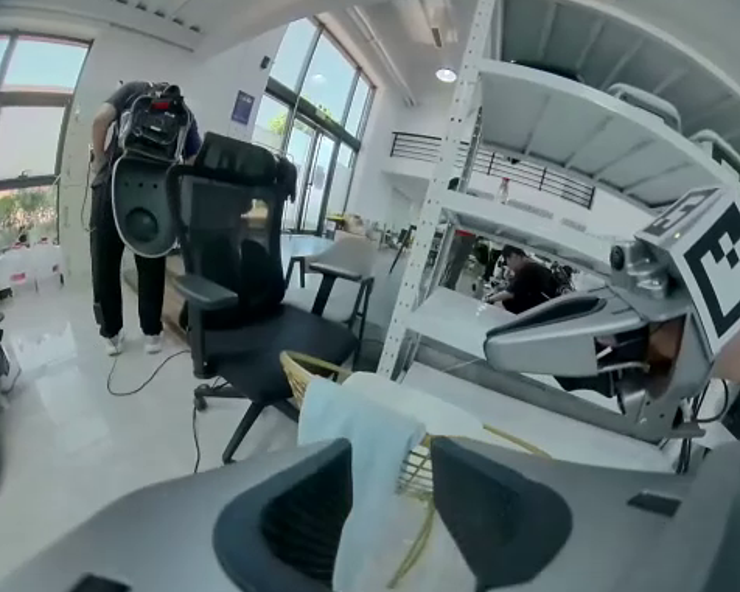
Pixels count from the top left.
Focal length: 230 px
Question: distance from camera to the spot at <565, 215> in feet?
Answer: 15.8

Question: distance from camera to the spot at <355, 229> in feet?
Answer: 19.9

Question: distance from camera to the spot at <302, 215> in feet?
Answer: 16.2

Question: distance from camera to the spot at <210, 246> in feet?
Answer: 2.5

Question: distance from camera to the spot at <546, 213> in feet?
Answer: 16.3

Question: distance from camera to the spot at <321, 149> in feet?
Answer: 15.6

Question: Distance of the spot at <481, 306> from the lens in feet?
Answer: 3.4

